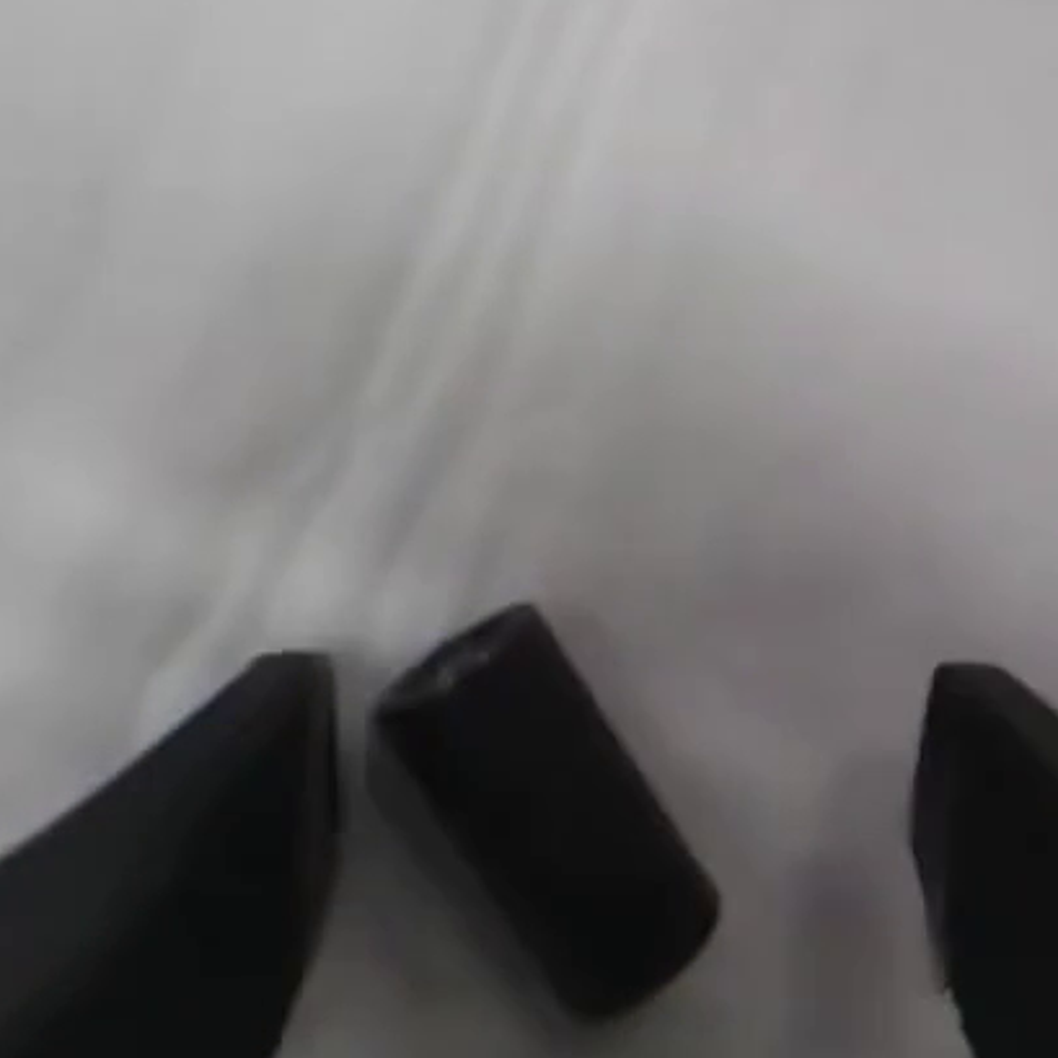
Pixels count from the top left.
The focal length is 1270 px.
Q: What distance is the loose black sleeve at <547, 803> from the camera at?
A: I'd estimate 11.2 centimeters.
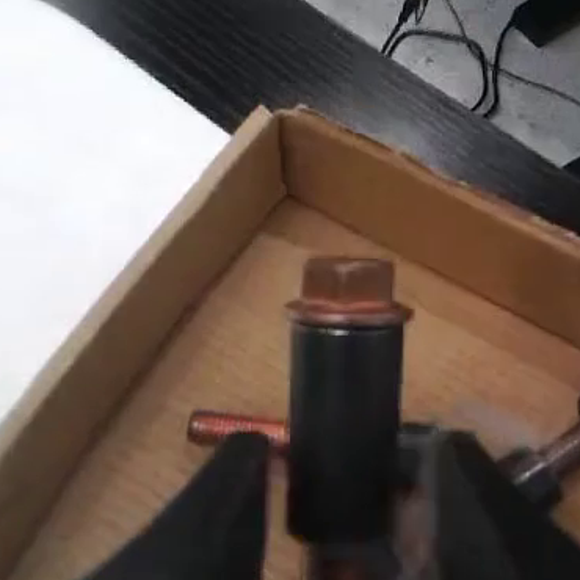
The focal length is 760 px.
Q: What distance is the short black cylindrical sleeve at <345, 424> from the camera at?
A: I'd estimate 10.6 centimeters.
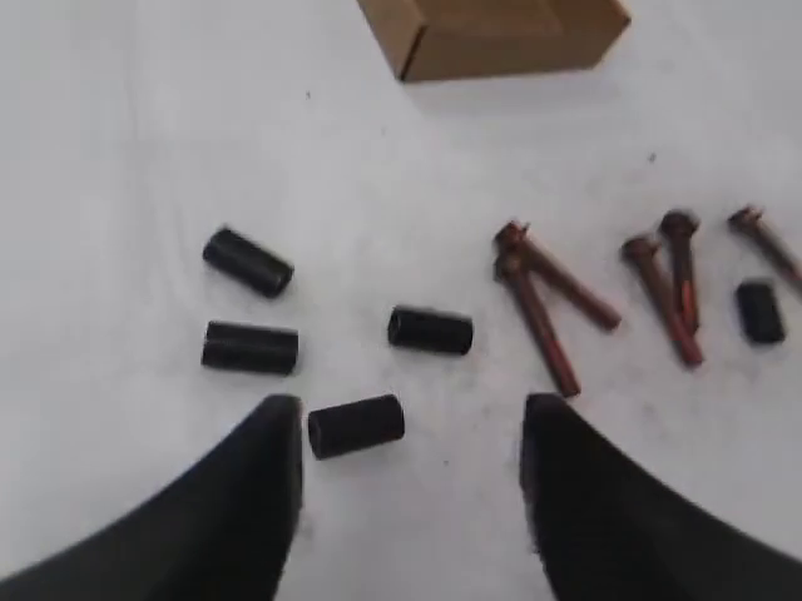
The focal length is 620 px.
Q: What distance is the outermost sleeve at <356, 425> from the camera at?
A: I'd estimate 22.6 centimeters.
